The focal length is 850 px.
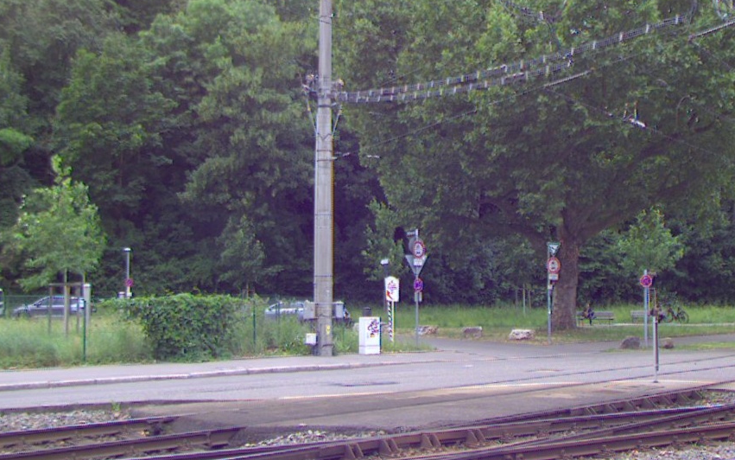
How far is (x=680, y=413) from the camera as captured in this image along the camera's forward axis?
38.4 ft

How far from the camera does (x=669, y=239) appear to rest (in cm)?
6024

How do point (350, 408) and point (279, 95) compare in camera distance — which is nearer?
point (350, 408)

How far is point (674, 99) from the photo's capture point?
29347 mm

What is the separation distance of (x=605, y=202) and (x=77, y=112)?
31.9 meters

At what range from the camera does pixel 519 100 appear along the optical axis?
3024cm

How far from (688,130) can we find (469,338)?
12762 millimetres

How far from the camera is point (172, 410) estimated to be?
1137 cm

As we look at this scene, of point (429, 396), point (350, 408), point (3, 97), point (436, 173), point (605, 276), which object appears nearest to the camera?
point (350, 408)

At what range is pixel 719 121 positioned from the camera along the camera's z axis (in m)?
30.9

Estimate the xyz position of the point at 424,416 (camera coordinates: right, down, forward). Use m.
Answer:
(0.72, 2.26, 10.59)

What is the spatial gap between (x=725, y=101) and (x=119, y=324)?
22.1 m

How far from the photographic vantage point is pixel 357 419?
1030 centimetres

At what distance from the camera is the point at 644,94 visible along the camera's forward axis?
95.3 feet

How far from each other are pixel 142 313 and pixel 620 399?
547 inches

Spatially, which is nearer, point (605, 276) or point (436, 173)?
point (436, 173)

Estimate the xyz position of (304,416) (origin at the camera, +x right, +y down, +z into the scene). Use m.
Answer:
(-0.78, 2.22, 10.47)

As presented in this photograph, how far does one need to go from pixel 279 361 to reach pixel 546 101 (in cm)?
1379

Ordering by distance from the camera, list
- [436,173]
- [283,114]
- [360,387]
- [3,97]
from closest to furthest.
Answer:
[360,387]
[436,173]
[283,114]
[3,97]

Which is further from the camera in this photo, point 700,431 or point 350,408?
point 350,408

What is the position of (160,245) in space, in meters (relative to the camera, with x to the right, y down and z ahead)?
(-13.39, 1.05, 55.27)

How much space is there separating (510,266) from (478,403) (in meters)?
39.4

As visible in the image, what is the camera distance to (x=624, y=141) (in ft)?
122
